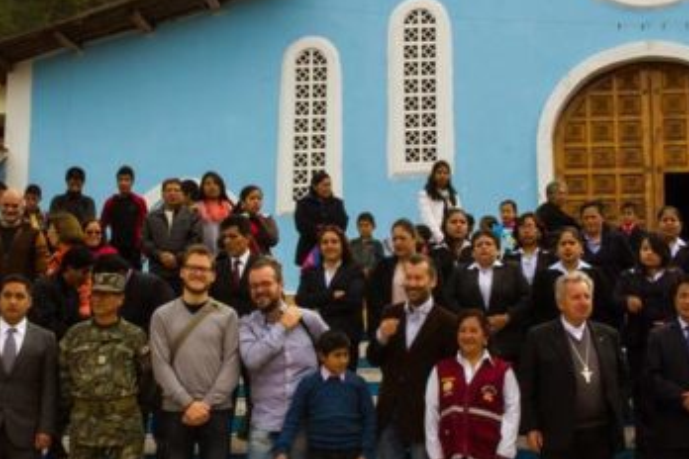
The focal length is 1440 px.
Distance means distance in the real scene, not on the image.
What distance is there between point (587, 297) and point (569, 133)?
872cm

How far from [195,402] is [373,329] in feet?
5.93

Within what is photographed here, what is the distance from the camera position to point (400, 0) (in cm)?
1735

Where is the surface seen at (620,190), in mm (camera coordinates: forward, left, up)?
(16912, -3262, 456)

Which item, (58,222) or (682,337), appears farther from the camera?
(58,222)

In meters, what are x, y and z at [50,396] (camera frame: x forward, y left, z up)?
(8.78, 1.78, -1.01)

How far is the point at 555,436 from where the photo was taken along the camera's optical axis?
27.4ft

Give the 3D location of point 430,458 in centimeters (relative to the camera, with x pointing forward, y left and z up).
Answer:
(843, -50, -133)

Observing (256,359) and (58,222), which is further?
(58,222)

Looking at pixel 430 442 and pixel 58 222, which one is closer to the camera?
pixel 430 442

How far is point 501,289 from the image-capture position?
10.1 metres

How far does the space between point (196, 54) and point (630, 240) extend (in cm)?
722

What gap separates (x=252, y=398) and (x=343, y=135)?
8.51 metres

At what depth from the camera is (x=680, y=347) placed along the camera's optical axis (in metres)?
8.52

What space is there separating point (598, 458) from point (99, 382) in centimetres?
297

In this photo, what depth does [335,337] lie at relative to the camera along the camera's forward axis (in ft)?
28.6

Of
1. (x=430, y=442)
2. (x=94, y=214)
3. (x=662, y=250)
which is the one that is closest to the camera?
(x=430, y=442)

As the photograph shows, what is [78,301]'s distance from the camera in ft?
33.3

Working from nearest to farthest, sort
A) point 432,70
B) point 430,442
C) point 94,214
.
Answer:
point 430,442 < point 94,214 < point 432,70

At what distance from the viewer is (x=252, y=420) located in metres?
8.84

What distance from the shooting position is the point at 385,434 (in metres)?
8.71

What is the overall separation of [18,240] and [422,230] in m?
3.55

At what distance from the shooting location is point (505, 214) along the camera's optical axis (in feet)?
46.1
